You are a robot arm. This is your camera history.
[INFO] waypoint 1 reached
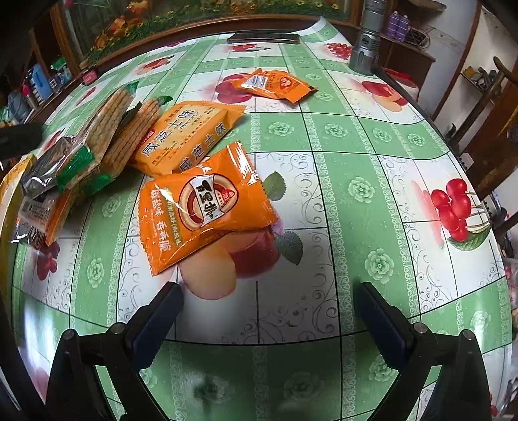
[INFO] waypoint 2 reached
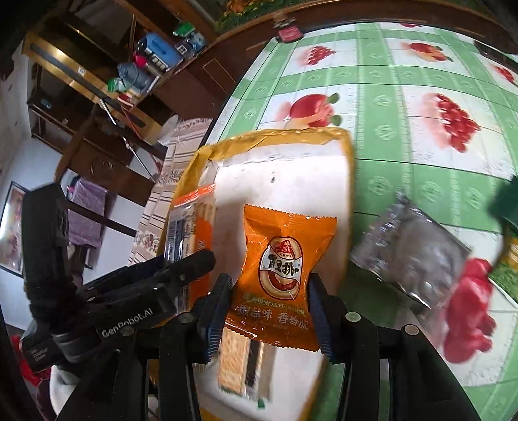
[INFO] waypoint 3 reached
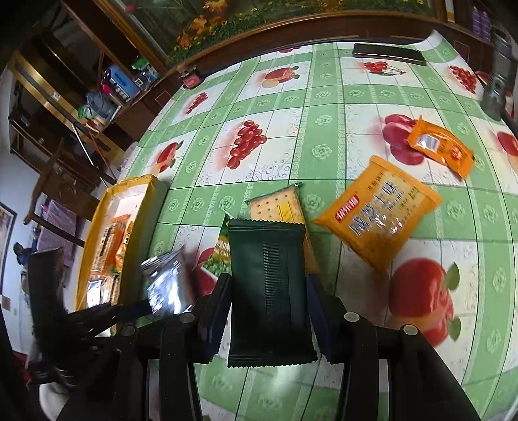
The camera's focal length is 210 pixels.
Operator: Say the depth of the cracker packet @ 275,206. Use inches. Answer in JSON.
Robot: {"estimate_in": 7.5}
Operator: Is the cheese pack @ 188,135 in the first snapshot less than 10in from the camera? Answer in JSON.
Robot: {"estimate": true}
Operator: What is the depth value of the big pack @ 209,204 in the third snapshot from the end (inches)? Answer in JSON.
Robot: {"estimate_in": 4.8}
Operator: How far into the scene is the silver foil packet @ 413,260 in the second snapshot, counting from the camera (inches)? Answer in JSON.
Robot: {"estimate_in": 4.3}
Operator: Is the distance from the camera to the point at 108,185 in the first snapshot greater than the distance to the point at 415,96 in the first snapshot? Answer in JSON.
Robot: {"estimate": false}
